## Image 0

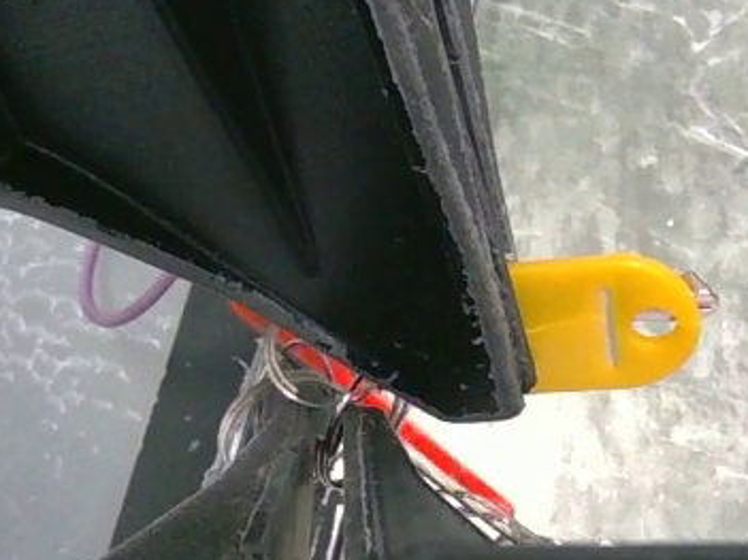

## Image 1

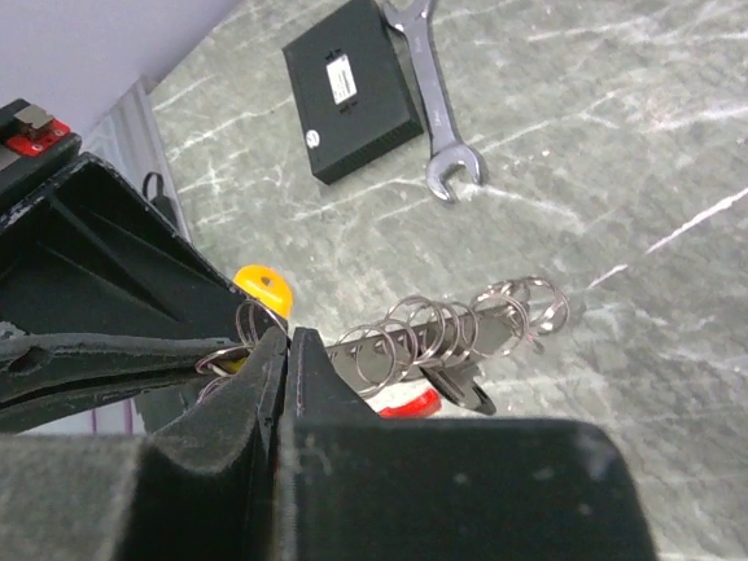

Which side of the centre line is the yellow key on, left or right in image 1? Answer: Left.
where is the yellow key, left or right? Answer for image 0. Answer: Right.
